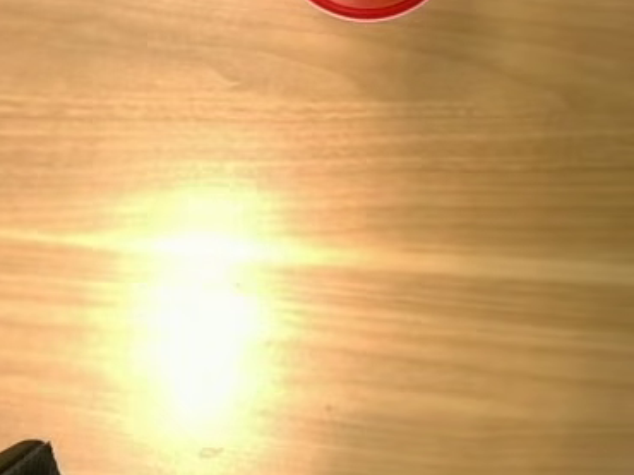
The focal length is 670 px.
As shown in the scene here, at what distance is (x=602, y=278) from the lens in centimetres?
34.0

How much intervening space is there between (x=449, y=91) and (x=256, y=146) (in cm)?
10.1

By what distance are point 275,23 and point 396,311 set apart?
0.518ft

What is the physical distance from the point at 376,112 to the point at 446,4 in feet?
0.207

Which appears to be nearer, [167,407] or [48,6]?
[48,6]

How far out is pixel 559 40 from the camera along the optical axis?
327 mm

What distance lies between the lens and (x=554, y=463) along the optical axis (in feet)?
1.163

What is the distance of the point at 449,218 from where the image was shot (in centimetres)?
34.2

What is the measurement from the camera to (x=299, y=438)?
0.362m

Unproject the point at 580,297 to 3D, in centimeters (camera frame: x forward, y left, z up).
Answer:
(34.2, -13.8, -3.2)

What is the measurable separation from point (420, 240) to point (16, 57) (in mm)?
222

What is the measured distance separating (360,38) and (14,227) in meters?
0.201

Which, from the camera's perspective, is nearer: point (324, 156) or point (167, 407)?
point (324, 156)

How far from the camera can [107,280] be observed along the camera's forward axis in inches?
14.07

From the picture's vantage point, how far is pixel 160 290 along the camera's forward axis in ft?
1.169

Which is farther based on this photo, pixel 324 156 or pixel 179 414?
pixel 179 414

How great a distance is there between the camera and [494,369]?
350mm

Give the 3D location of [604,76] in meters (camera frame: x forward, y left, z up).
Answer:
(0.328, -0.145, 0.081)

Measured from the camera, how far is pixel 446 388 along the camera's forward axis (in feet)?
1.158

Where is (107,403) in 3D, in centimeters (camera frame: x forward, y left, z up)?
(36.6, 11.2, -8.9)

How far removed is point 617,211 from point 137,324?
0.844 ft
